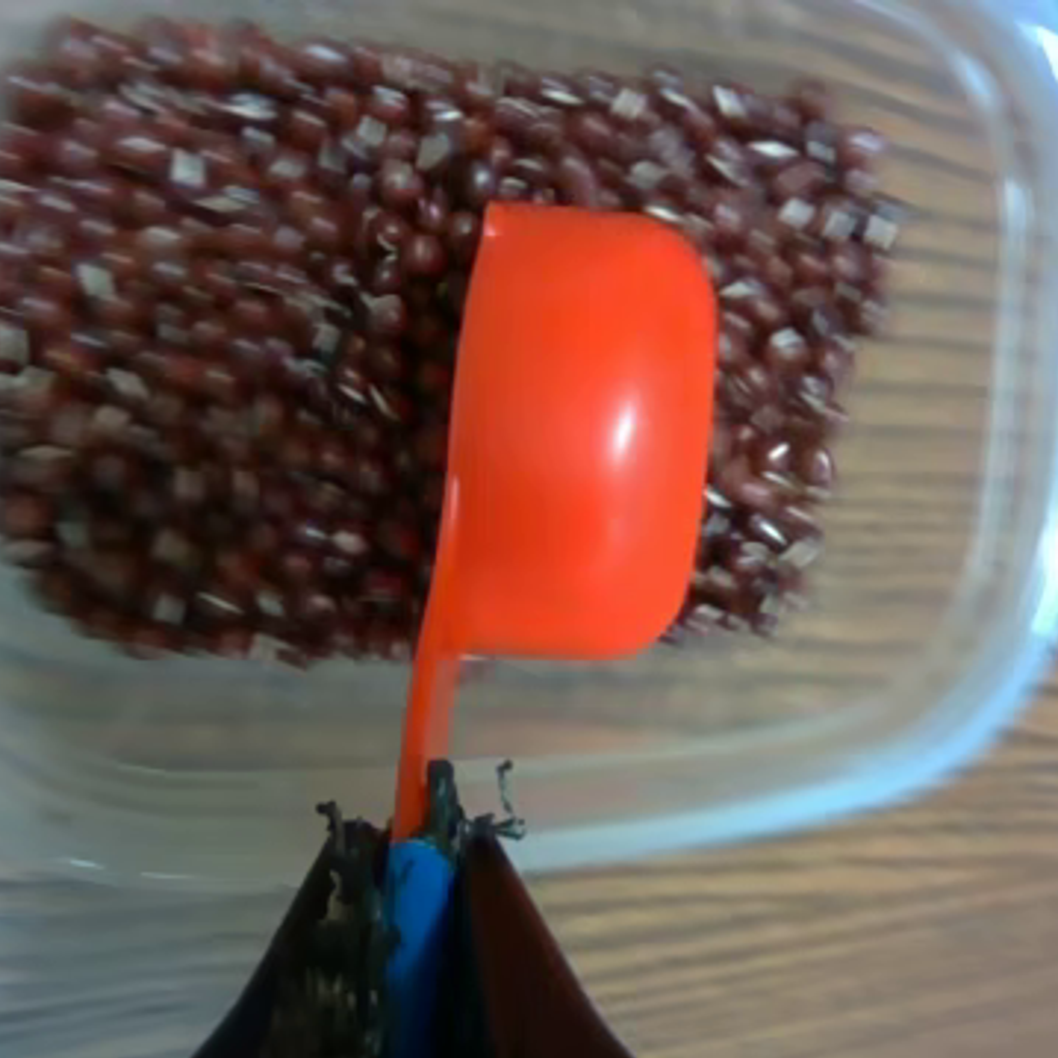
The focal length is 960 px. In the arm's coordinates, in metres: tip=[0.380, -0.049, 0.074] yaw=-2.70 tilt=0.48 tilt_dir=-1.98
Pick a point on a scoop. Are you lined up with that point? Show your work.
Scoop: at (587, 322)
Going straight down, the gripper lands at: (276, 670)
Offset right in the image ~ 0.025 m
Offset up in the image ~ 0.057 m
Image right, in the arm's axes = (cos(yaw), sin(yaw)) = (cos(-2.70), sin(-2.70)) = (-0.904, -0.427)
Image up, in the arm's axes = (-sin(yaw), cos(yaw)) = (0.427, -0.904)
Move = offset right * image right + offset up * image up = 0.025 * (-0.904, -0.427) + 0.057 * (0.427, -0.904) = (0.002, -0.062) m
Goal = tip + move = (0.380, -0.049) + (0.002, -0.062) = (0.382, -0.111) m
Length of the move = sqrt(0.002**2 + (-0.062)**2) = 0.062 m
Lined up (within 0.02 m)? 0.062 >= 0.02, so no
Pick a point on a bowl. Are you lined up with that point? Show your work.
Bowl: at (137, 770)
Going straight down, the gripper lands at: (276, 670)
Offset right in the image ~ -0.025 m
Offset up in the image ~ -0.015 m
Image right, in the arm's axes = (cos(yaw), sin(yaw)) = (cos(-2.70), sin(-2.70)) = (-0.904, -0.427)
Image up, in the arm's axes = (-sin(yaw), cos(yaw)) = (0.427, -0.904)
Move = offset right * image right + offset up * image up = -0.025 * (-0.904, -0.427) + (-0.015) * (0.427, -0.904) = (0.016, 0.024) m
Goal = tip + move = (0.380, -0.049) + (0.016, 0.024) = (0.396, -0.025) m
Length of the move = sqrt(0.016**2 + 0.024**2) = 0.029 m
Lined up (within 0.02 m)? 0.029 >= 0.02, so no
